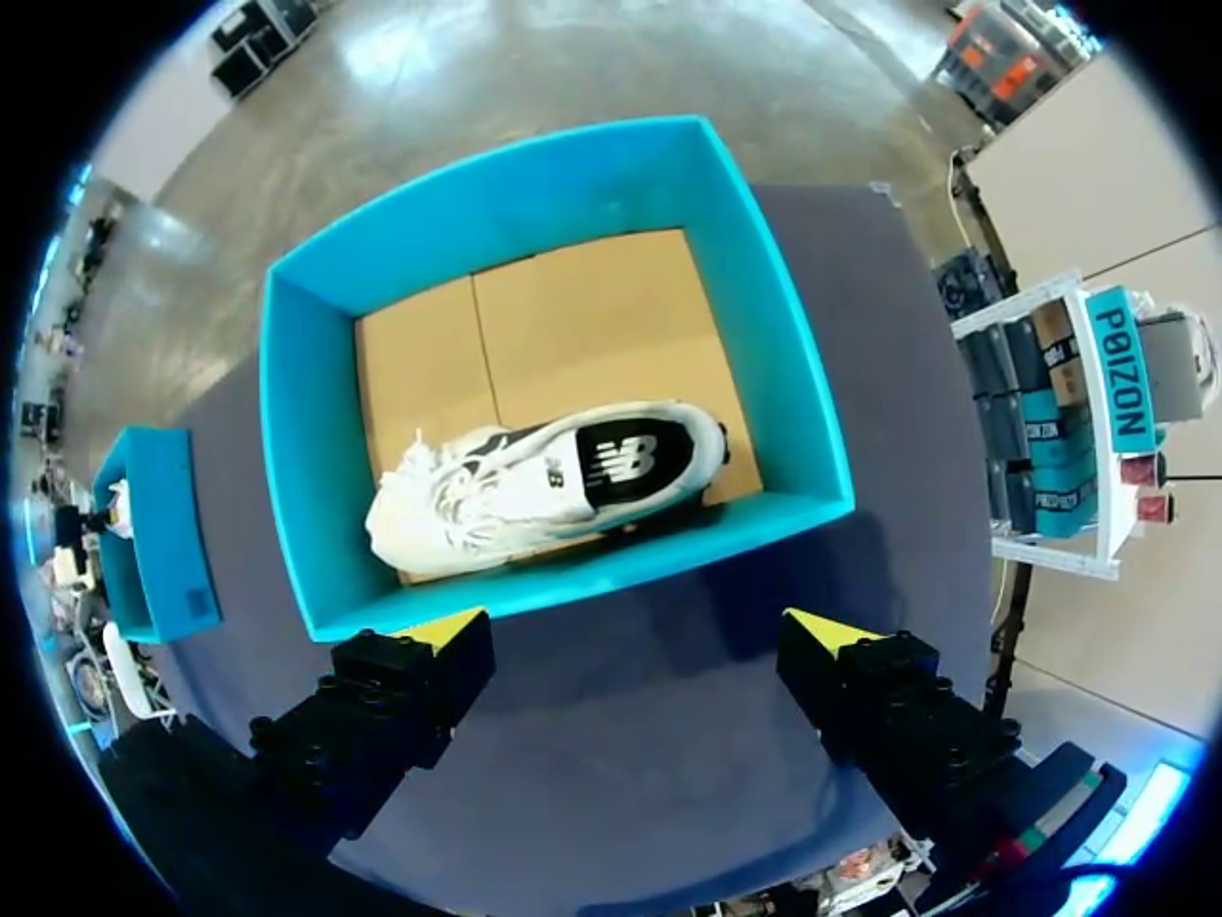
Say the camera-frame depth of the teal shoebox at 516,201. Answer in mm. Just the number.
258
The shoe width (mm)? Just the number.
73
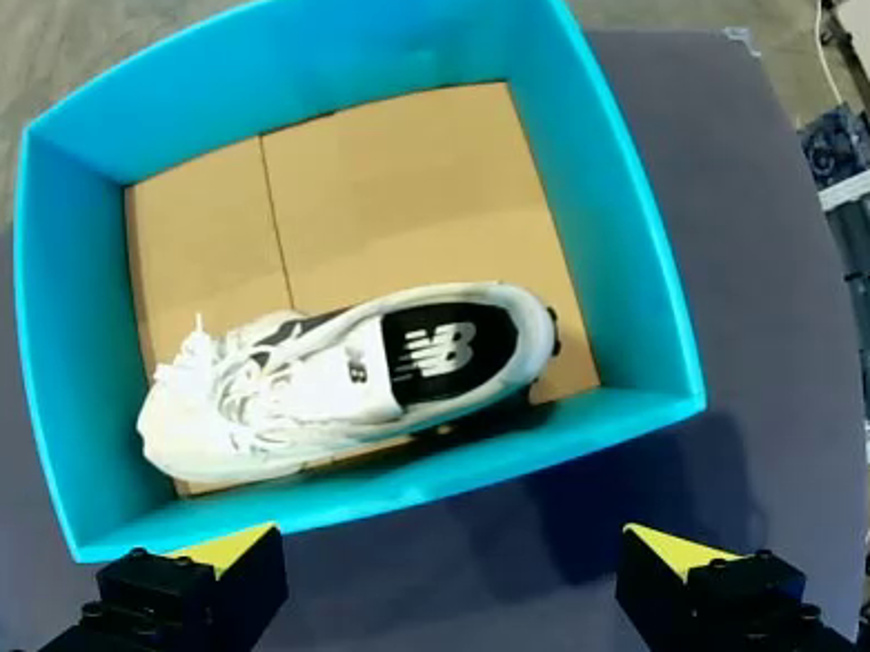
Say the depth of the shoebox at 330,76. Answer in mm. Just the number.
293
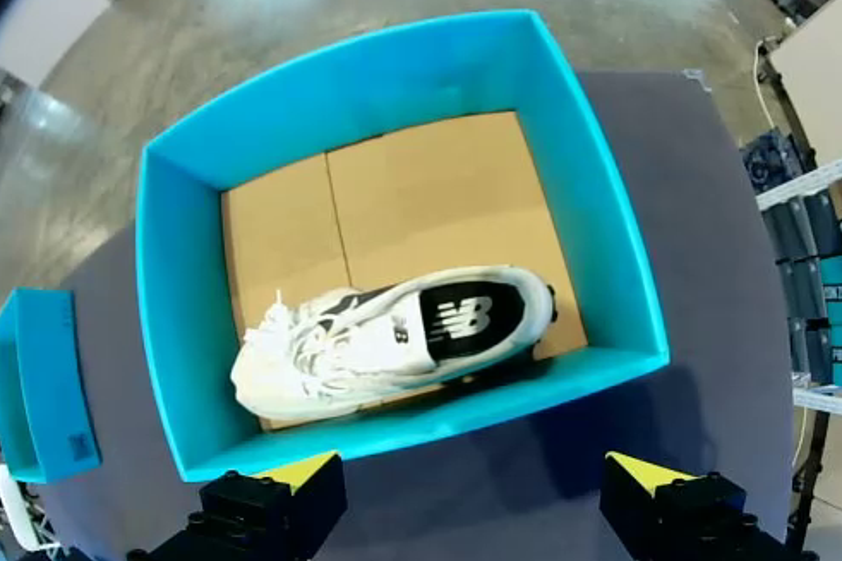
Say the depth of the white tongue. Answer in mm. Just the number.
236
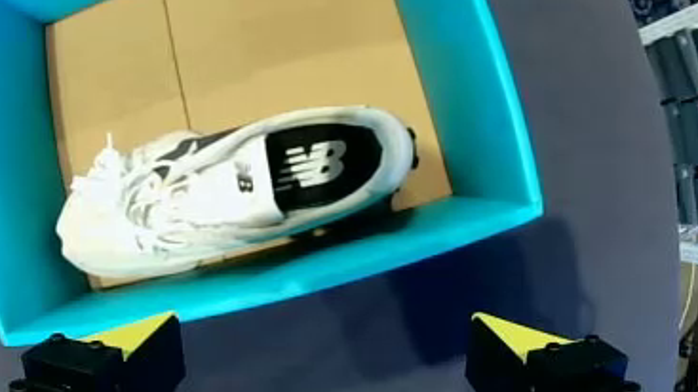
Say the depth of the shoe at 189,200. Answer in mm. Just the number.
242
